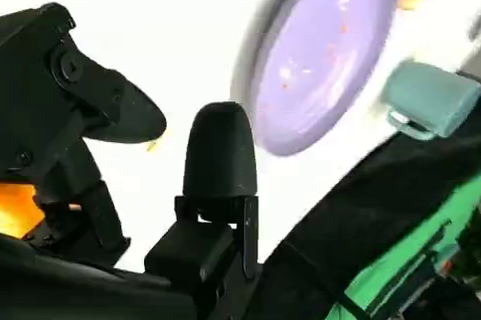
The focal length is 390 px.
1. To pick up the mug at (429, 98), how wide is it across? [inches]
Approximately 4.7 inches
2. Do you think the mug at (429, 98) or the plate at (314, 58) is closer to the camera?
The plate
